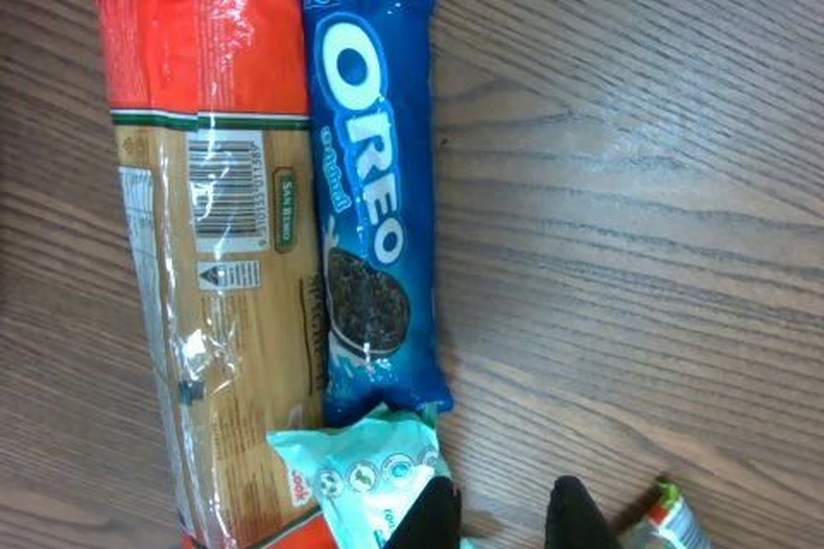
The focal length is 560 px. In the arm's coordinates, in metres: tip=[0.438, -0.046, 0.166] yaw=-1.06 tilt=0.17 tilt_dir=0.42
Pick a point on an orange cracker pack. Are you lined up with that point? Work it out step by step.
Orange cracker pack: pixel (203, 54)
Where the gripper would land: (489, 279)
Error right in the picture ≈ -0.098 m
Error up in the picture ≈ 0.088 m
Picture right, in the arm's axes = (cos(yaw), sin(yaw)) = (cos(-1.06), sin(-1.06)) = (0.489, -0.872)
Picture up, in the arm's axes = (-sin(yaw), cos(yaw)) = (0.872, 0.489)
Move = error right × picture right + error up × picture up = -0.098 × (0.489, -0.872) + 0.088 × (0.872, 0.489) = (0.029, 0.128) m
New position = tip + move = (0.438, -0.046) + (0.029, 0.128) = (0.467, 0.082) m
Length of the move = √(0.029² + 0.128²) = 0.131 m
Lined up (within 0.02 m)? 0.131 ≥ 0.02, so no
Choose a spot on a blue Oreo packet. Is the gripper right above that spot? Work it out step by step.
Blue Oreo packet: pixel (366, 33)
Where the gripper would land: (489, 279)
Error right in the picture ≈ -0.044 m
Error up in the picture ≈ 0.097 m
Picture right, in the arm's axes = (cos(yaw), sin(yaw)) = (cos(-1.06), sin(-1.06)) = (0.489, -0.872)
Picture up, in the arm's axes = (-sin(yaw), cos(yaw)) = (0.872, 0.489)
Move = error right × picture right + error up × picture up = -0.044 × (0.489, -0.872) + 0.097 × (0.872, 0.489) = (0.063, 0.086) m
New position = tip + move = (0.438, -0.046) + (0.063, 0.086) = (0.501, 0.040) m
Length of the move = √(0.063² + 0.086²) = 0.107 m
Lined up (within 0.02 m)? 0.107 ≥ 0.02, so no
